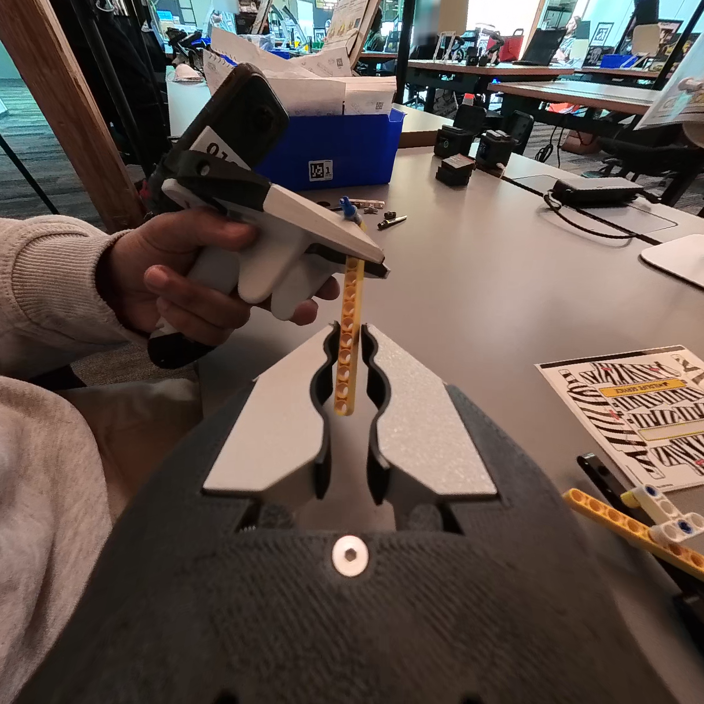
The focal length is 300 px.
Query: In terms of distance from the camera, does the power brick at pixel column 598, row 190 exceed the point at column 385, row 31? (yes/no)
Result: No.
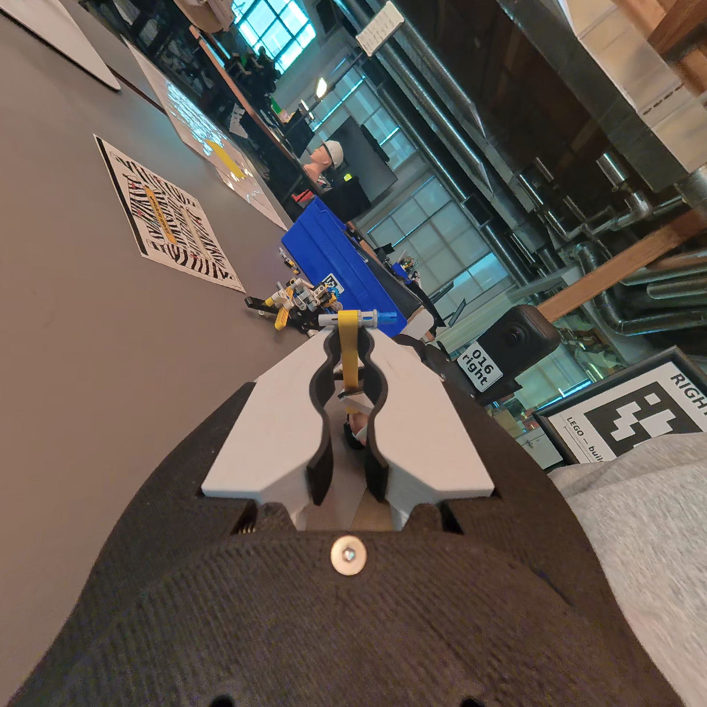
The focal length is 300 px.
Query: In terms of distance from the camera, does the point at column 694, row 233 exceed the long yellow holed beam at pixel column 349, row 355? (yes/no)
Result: Yes.
